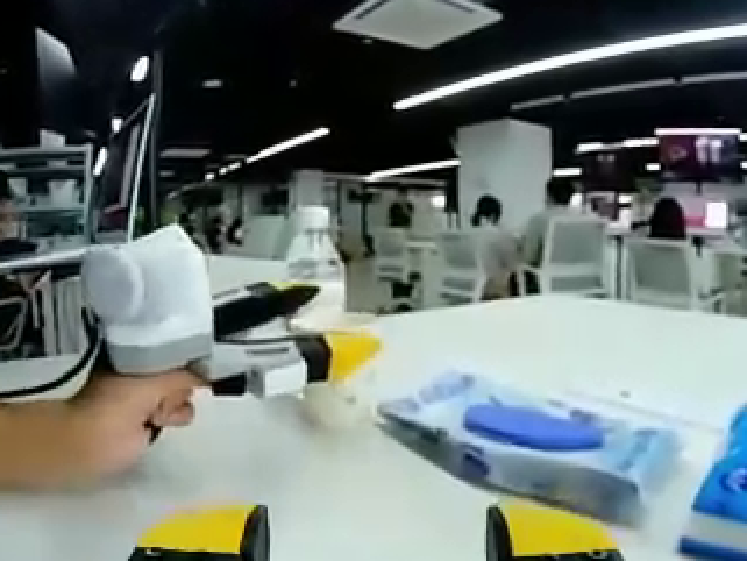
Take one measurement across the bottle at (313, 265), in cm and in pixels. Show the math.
Actual span ≈ 10.2 cm
Edges: (304, 208), (322, 314)
Span in pixels = √((322 - 304)² + (314 - 208)²) = 108 px
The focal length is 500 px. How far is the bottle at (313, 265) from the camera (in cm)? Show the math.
Depth = focal length × actual span / span in pixels = 500 × 10.2 / 108 = 47.2 cm
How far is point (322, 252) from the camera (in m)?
0.456
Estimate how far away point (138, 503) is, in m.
0.269
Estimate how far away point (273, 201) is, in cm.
523.4
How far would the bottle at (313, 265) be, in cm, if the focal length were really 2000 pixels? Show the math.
Depth = focal length × actual span / span in pixels = 2000 × 10.2 / 108 = 188.9 cm
